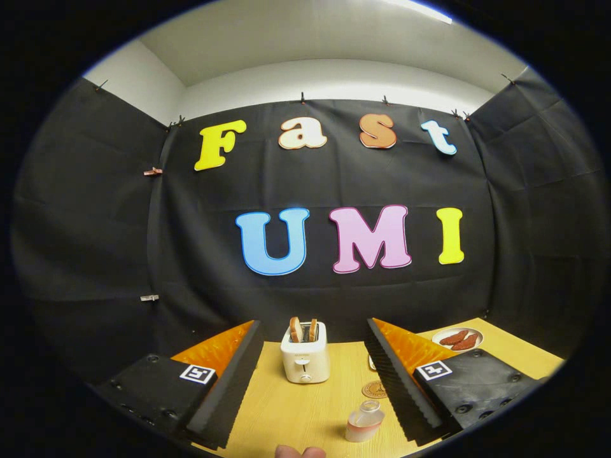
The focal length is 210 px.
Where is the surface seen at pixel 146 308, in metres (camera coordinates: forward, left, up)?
(0.719, 0.780, -0.424)

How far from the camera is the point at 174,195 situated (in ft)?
2.854

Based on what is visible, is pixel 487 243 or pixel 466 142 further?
pixel 466 142

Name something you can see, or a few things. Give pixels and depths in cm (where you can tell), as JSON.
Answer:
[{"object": "bottle", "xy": [365, 421]}, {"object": "coaster", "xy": [375, 389], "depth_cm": 34.7}]

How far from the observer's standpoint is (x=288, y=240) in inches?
32.93

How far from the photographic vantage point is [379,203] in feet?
2.855

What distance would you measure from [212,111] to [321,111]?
70.1 centimetres

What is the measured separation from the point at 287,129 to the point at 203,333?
3.948 ft

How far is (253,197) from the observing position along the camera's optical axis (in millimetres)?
870

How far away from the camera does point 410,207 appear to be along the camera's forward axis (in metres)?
0.871

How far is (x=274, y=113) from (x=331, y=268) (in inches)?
37.95

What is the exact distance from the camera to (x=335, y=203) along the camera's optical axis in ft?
2.839

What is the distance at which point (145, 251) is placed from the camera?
79.9 cm

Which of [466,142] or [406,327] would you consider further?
[466,142]

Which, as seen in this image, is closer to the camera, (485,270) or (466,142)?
(485,270)

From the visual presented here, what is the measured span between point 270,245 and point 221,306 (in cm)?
37.9

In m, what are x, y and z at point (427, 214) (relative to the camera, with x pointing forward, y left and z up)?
(0.868, -0.575, 0.084)

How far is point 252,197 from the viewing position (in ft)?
2.856
